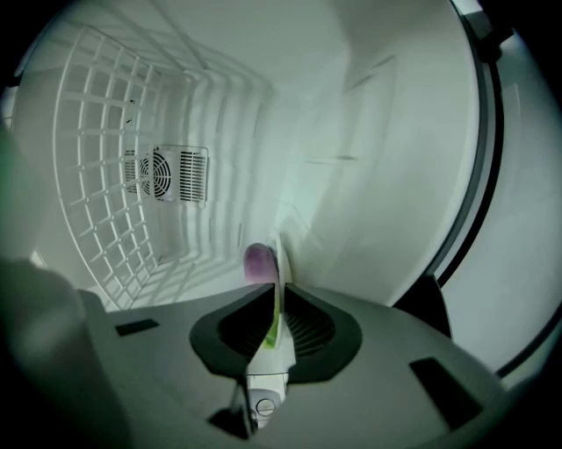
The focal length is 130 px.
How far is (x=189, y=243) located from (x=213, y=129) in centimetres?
23.5

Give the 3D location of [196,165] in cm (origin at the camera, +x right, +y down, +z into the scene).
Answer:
(-14.5, -9.6, 19.7)

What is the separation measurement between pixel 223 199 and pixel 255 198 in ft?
0.192

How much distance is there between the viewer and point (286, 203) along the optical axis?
0.221m

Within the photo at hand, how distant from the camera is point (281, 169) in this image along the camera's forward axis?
0.707 feet

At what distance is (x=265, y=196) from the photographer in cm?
23.5

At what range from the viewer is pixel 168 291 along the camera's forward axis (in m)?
0.179

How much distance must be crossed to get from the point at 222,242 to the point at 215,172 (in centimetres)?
14.4

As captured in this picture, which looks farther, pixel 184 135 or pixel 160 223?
pixel 160 223

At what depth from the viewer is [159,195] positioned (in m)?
0.196

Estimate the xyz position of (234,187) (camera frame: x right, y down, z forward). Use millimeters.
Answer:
(-80, -60, 223)

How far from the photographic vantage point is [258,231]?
0.264 meters

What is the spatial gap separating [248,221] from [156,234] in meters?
0.197

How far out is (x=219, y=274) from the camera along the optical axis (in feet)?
0.818

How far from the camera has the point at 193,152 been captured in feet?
0.609

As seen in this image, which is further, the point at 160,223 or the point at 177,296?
the point at 160,223
